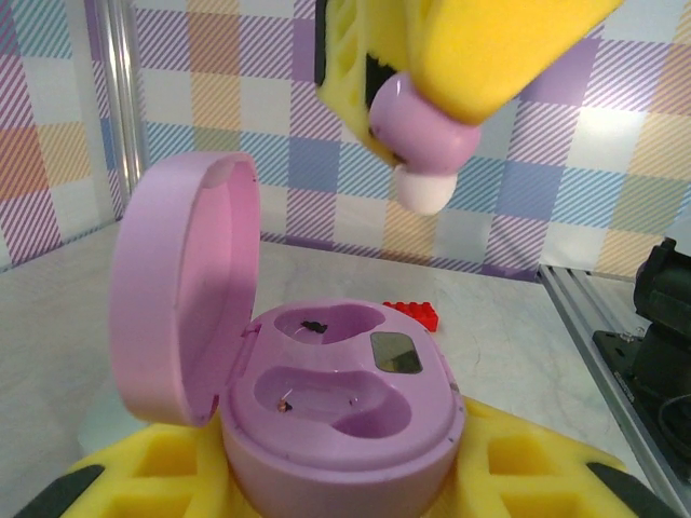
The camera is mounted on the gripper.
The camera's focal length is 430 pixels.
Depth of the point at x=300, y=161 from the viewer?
72.3 cm.
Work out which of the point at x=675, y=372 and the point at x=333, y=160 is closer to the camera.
The point at x=675, y=372.
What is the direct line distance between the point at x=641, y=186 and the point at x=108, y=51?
86.3 cm.
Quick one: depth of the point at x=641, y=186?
63.2 cm.
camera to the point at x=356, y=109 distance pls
8.8 cm.
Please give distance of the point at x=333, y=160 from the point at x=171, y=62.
31.7 cm.
